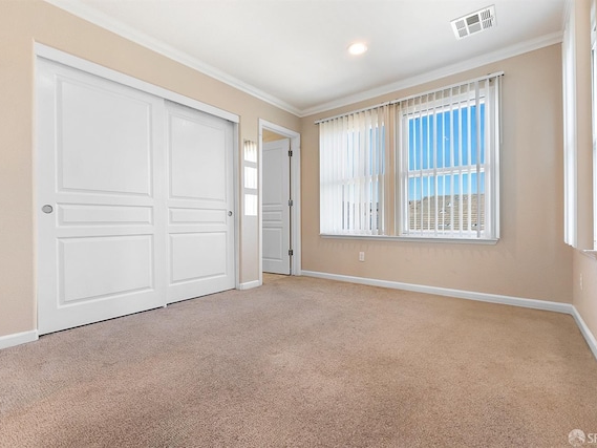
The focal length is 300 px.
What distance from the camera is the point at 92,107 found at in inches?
100

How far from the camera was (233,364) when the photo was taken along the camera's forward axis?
5.77 ft

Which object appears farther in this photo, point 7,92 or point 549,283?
point 549,283

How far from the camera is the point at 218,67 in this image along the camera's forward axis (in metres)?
3.39

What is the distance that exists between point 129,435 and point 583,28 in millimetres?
3235

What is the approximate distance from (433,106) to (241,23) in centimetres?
221

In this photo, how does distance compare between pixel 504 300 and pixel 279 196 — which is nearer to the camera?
pixel 504 300

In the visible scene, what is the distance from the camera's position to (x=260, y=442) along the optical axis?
1.12 m

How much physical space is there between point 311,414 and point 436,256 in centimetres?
272

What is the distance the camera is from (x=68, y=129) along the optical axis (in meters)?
2.41

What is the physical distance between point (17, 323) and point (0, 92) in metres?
1.55

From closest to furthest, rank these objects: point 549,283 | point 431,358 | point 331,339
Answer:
point 431,358 < point 331,339 < point 549,283

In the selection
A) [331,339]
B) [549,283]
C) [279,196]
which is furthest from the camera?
[279,196]

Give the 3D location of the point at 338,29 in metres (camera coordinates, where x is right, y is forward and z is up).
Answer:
(0.36, 2.70, 1.73)

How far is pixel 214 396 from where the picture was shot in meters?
1.43

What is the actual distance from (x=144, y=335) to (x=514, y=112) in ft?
12.7

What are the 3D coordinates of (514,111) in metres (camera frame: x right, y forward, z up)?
(2.15, 3.00, 1.12)

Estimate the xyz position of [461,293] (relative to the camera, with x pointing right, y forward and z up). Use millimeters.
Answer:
(1787, 3316, -761)

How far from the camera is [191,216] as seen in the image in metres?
3.34

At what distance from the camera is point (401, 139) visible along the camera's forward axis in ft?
12.1

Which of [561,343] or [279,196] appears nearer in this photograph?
[561,343]

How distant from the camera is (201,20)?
2582mm

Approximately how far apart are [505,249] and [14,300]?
415 cm
